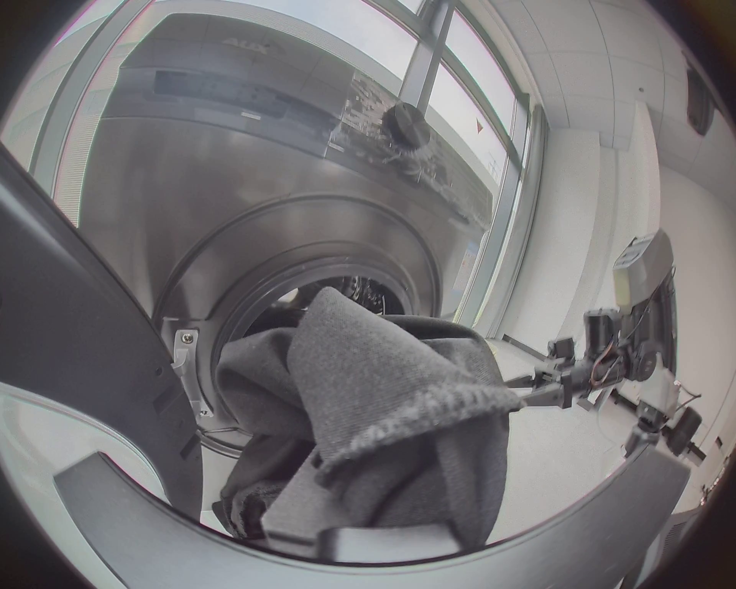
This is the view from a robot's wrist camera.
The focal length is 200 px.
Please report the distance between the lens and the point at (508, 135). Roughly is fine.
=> Depth: 1.3 metres.
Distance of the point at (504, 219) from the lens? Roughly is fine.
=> The point at (504, 219) sits about 1.7 metres away.
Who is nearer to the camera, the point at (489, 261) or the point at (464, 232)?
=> It's the point at (464, 232).
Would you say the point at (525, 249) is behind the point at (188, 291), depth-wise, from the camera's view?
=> yes
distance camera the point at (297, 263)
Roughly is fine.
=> The point at (297, 263) sits about 0.2 metres away.
